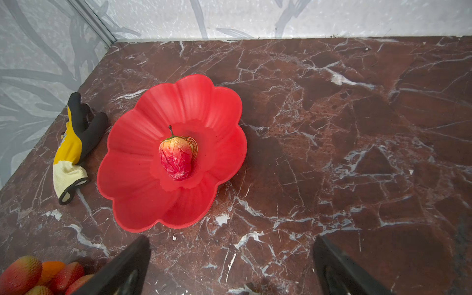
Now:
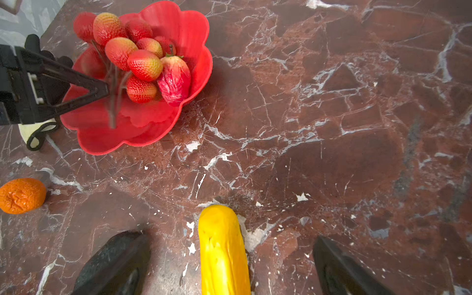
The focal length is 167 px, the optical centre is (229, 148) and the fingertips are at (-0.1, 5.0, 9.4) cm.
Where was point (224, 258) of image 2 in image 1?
out of view
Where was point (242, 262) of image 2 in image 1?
out of view
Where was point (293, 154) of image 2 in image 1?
[330, 243]
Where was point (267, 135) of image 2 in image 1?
[300, 216]
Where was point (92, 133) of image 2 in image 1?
[127, 204]
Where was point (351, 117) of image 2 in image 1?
[389, 206]
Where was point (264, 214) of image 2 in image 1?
out of view
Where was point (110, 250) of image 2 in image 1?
out of view
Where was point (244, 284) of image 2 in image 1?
out of view
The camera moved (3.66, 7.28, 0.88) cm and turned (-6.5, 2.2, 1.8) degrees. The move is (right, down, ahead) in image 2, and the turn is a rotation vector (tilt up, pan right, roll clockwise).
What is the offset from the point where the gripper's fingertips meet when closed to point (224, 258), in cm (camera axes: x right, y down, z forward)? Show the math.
In image 1: out of view, so can't triangulate
Depth by eye ≈ 15.1 cm
Right of the camera ≈ -0.5 cm
Down from the camera ≈ 9.3 cm
Offset = (right, down, depth) - fingertips = (-0.5, 9.3, 15.1) - (-0.1, 5.0, 9.4) = (-0.4, 4.3, 5.7) cm
Between the fingers? no
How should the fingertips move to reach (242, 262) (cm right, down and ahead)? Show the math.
In image 1: out of view, so can't triangulate
Depth by eye ≈ 16.2 cm
Right of the camera ≈ 1.3 cm
Down from the camera ≈ 10.4 cm
Offset = (right, down, depth) - fingertips = (1.3, 10.4, 16.2) - (-0.1, 5.0, 9.4) = (1.4, 5.4, 6.8) cm
Between the fingers? no
